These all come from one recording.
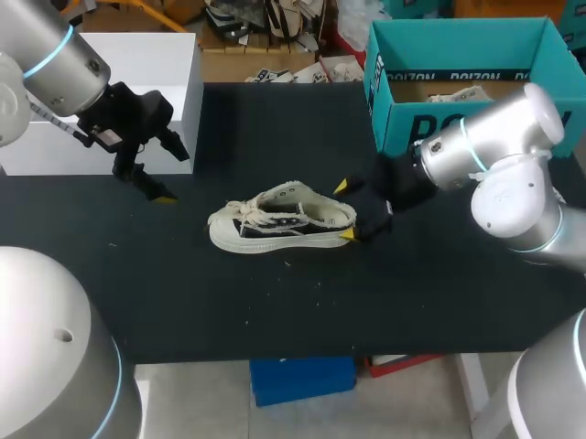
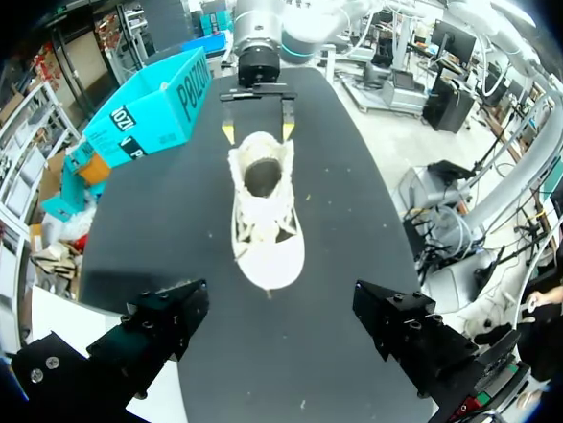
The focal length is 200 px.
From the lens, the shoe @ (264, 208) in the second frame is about 23.5 centimetres away.
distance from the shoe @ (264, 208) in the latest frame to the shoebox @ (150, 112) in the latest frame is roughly 35.1 centimetres
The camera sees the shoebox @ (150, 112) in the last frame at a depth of 33.3 centimetres.
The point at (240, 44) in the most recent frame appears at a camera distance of 28.4 centimetres.
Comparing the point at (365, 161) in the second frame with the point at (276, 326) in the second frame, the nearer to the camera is the point at (276, 326) in the second frame.
